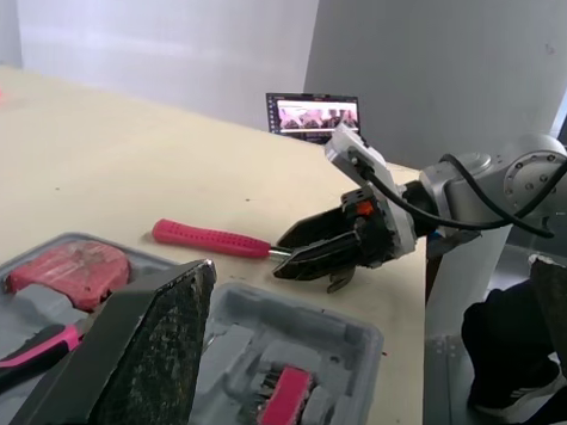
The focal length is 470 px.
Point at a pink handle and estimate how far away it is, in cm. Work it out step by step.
Pixel: (167, 232)
Endpoints: (152, 228), (268, 252)
Size in pixels = √((268 - 152)² + (252 - 228)²) = 118 px
Real size ≈ 9.7 cm
Distance from the camera = focal length × real size / size in pixels = 470 × 9.7 / 118 = 38.6 cm
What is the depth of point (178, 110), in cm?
77.5
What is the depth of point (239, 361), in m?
0.260
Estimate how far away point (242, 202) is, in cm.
48.7
